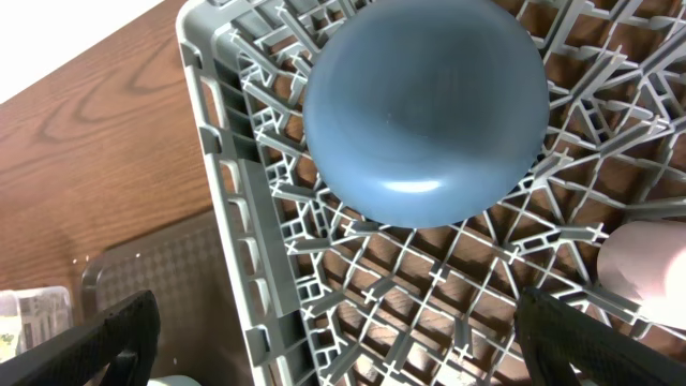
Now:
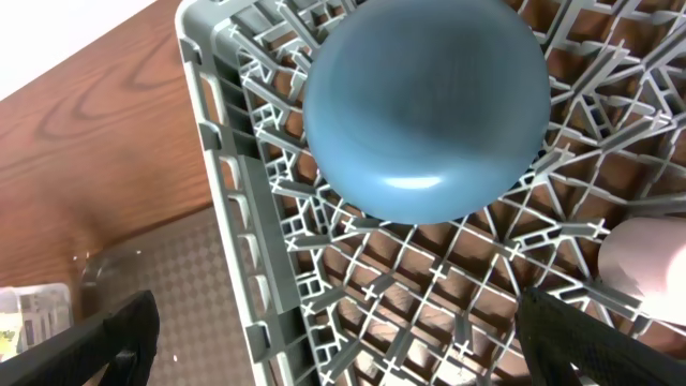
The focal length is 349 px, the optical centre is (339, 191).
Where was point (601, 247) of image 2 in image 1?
[600, 251]
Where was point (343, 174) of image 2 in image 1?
[343, 177]
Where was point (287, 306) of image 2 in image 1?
[287, 309]
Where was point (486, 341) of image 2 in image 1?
[485, 345]
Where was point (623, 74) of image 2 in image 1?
[621, 79]
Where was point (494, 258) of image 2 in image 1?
[494, 262]
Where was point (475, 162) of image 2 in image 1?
[474, 166]
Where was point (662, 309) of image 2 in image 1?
[662, 313]
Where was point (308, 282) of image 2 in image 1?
[307, 286]
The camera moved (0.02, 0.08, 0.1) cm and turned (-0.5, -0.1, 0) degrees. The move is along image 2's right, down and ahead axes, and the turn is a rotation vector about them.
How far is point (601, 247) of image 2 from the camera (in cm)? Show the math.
Match in image 1: (600, 251)
Lens distortion: small
With the camera's turn undone = (600, 251) rotated by (0.5, 0.1, 0) degrees = (601, 248)
Disparity in y = 248 − 247 = 1 px, too small to triangulate
Depth by eye ≈ 27.2 cm
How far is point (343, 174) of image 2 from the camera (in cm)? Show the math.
Match in image 1: (343, 177)
Lens distortion: small
With the camera's turn undone = (343, 177) rotated by (0.5, 0.1, 0) degrees = (344, 174)
Disparity in x = 344 − 343 = 1 px, too small to triangulate
Depth by eye ≈ 27.0 cm
